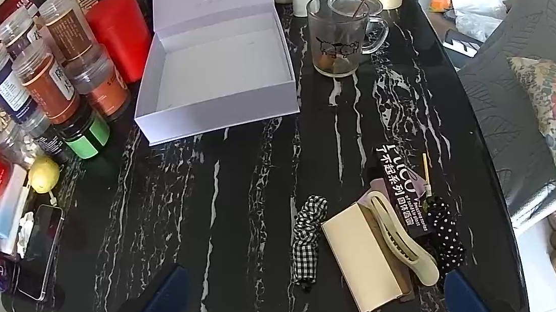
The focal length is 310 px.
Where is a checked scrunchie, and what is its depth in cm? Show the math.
Pixel: (308, 246)
Edges: (299, 285), (314, 195)
Apparent size = sqrt((314 - 299)^2 + (285 - 195)^2) = 91 px
Physical size ≈ 9.6 cm
Distance from the camera = focal length * physical size / apparent size = 310 * 9.6 / 91 = 32.7 cm
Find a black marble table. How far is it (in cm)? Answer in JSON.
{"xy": [224, 197], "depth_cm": 36.3}
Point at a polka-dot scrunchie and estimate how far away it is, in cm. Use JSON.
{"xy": [447, 235], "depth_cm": 29.0}
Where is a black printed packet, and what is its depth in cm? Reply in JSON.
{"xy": [399, 185], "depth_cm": 32.6}
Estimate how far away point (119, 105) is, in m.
0.43
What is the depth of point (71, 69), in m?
0.34
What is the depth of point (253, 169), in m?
0.38
